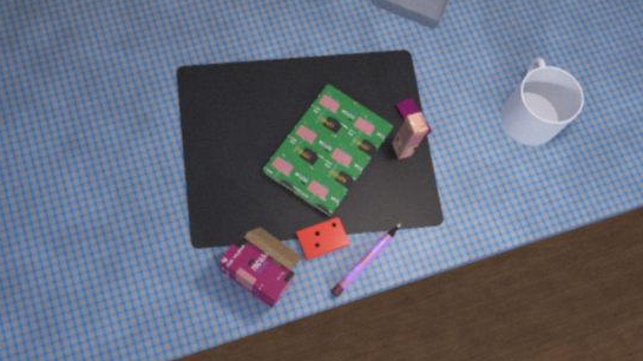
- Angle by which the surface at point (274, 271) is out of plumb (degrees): 90°
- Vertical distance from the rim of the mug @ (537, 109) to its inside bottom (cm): 7.7 centimetres
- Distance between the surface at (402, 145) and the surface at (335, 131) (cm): 10.5 centimetres
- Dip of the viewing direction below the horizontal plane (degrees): 68°
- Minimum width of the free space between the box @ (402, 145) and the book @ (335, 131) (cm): 1.3 centimetres
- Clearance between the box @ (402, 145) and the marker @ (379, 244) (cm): 10.6 centimetres
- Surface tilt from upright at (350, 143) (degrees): 90°
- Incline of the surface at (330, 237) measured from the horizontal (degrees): 0°
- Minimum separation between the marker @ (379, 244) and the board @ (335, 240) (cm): 2.6 centimetres
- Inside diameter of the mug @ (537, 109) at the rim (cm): 9.0 centimetres
